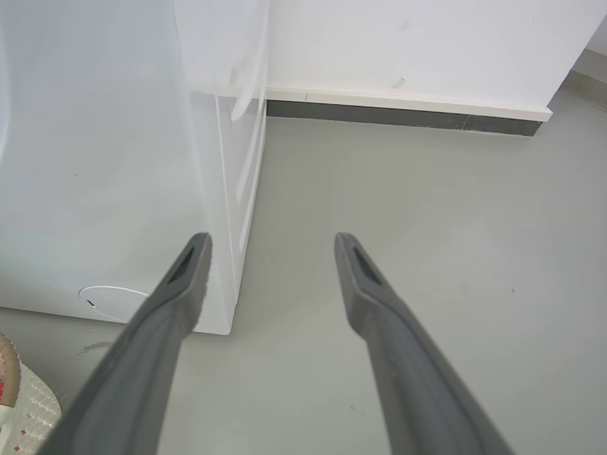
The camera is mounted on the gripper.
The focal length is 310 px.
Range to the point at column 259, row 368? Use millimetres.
415

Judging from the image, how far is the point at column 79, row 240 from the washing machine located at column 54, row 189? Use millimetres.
65

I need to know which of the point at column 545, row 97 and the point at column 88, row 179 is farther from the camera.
point at column 545, row 97

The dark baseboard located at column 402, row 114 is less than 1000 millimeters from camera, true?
yes

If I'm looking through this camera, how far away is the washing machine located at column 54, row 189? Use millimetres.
215

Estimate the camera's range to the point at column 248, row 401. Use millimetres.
386

